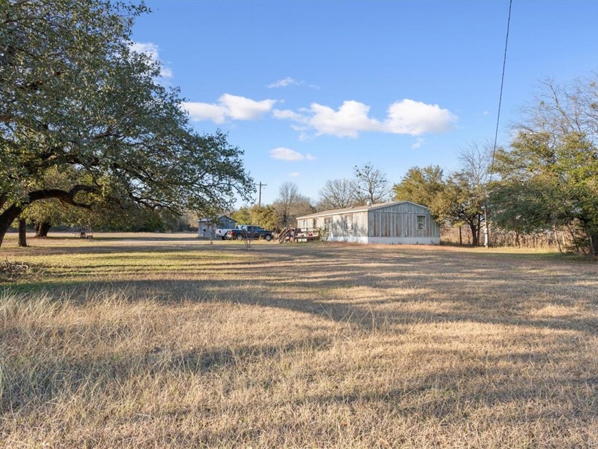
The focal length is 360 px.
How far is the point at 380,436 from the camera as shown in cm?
214

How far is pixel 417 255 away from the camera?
17.4 m

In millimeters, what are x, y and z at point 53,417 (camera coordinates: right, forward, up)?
(-1633, 2411, -1282)

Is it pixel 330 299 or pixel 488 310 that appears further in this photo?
pixel 330 299

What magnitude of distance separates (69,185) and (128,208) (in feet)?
24.1

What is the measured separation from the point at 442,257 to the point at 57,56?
50.8 feet

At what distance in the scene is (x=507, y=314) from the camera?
5.23 m

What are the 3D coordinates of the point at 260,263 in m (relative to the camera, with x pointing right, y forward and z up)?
(-1.43, 13.37, -1.47)

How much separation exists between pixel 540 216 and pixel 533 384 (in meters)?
15.1

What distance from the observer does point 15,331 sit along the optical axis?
4.12 metres

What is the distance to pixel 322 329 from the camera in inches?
172

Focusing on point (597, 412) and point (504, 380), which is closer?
point (597, 412)

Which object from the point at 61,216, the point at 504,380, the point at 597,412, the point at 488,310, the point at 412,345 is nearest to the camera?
the point at 597,412

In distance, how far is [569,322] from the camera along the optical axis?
15.6 ft

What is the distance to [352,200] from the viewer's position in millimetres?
49179

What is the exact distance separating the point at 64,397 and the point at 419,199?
31093mm

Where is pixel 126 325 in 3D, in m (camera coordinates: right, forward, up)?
(-2.11, 4.41, -1.23)

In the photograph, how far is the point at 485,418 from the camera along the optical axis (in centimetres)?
233

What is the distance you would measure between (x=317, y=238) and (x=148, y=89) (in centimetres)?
2390

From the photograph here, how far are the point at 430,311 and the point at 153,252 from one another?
16.3 metres

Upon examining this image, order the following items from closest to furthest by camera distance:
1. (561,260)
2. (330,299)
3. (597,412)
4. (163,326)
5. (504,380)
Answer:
(597,412)
(504,380)
(163,326)
(330,299)
(561,260)

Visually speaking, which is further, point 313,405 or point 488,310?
point 488,310

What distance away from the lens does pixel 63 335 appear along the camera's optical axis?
13.3 feet
